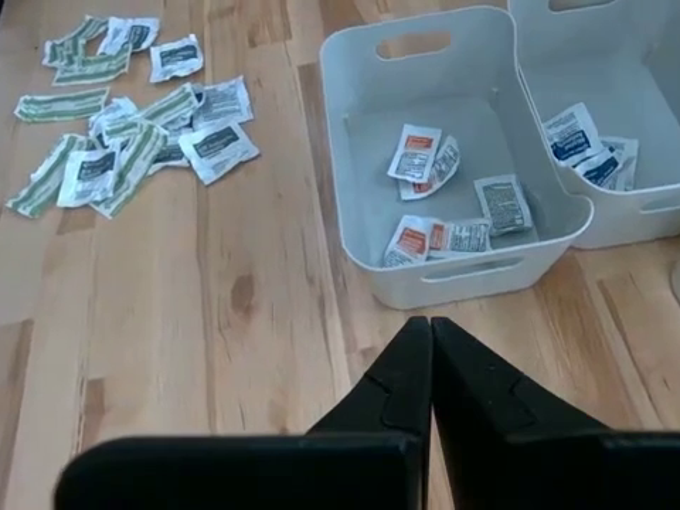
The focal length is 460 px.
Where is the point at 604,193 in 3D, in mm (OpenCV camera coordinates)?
(143, -33, 233)

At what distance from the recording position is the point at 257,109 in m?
0.419

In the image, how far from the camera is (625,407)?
0.256m

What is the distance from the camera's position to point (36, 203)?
40.6 centimetres

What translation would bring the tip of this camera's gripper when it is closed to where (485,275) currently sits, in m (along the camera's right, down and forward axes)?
(0.063, -0.006, 0.157)

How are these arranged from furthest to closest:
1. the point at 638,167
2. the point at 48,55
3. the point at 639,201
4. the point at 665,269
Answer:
the point at 48,55 → the point at 638,167 → the point at 665,269 → the point at 639,201

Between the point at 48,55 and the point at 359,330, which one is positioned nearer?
the point at 359,330

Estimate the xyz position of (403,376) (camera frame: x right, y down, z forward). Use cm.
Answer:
(1.0, 2.0, 7.4)

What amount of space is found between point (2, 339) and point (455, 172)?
0.352 meters

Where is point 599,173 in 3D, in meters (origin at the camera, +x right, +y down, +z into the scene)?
(0.184, -0.058, 0.306)

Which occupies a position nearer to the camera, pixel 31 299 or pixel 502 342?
pixel 502 342

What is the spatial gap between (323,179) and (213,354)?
156 mm

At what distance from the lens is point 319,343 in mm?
310

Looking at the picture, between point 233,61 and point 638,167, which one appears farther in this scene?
point 233,61

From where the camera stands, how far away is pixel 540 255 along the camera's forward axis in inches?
9.64

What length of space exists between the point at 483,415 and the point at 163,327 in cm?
31.0

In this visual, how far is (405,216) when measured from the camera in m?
0.334

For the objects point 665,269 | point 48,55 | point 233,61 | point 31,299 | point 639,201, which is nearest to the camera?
point 639,201

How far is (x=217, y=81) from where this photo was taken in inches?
17.47

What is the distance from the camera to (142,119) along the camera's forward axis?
428mm

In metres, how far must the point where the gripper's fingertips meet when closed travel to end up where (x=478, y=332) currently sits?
0.200

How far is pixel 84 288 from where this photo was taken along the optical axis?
1.189 ft

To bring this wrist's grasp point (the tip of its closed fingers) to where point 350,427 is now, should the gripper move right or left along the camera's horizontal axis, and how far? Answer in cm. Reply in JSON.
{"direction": "left", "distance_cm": 2.1}

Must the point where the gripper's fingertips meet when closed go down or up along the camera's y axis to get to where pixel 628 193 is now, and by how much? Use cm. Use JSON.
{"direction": "up", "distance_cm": 5.1}

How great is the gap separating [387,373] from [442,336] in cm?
2.1

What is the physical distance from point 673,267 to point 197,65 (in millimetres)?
440

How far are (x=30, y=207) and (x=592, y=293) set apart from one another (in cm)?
44.1
